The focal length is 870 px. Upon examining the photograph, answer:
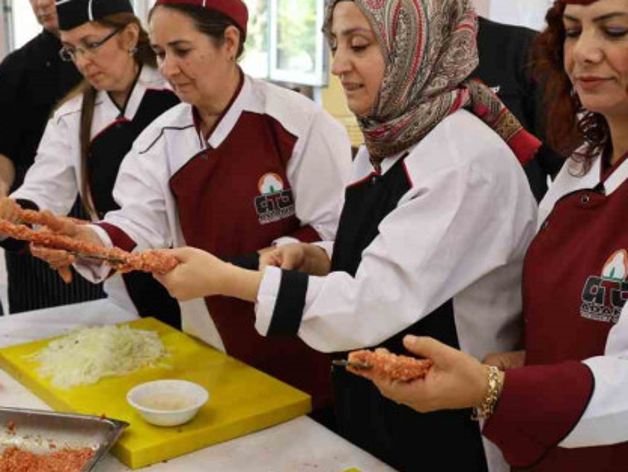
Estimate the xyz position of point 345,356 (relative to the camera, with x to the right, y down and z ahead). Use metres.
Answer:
(0.08, 0.31, 2.26)

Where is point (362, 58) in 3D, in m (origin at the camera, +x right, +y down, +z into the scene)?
(0.10, -0.38, 1.89)

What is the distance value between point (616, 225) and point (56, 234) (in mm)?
1385

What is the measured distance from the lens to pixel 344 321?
179 centimetres

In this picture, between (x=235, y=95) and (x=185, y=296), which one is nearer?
(x=185, y=296)

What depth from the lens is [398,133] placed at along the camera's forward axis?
1.90 meters

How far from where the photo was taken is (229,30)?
8.51ft

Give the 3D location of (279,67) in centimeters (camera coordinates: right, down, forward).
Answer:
(-34, -164, 847)

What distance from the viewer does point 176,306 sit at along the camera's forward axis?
2.90 metres

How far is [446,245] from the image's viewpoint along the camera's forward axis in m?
1.76

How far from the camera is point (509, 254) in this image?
1.84m

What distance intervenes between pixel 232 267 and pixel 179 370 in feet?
1.61

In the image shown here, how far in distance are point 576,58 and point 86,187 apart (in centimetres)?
204

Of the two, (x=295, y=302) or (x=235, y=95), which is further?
(x=235, y=95)

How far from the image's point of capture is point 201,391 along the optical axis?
6.55ft

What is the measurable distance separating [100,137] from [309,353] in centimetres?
116

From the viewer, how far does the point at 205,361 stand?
2.33 meters

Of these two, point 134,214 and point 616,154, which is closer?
point 616,154

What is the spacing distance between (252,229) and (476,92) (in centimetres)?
85

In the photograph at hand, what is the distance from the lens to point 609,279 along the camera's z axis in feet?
5.17

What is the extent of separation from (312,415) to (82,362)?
2.09 ft

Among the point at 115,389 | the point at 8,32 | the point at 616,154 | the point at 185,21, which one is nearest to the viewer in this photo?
the point at 616,154

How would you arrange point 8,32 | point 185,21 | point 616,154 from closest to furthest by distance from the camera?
point 616,154 → point 185,21 → point 8,32
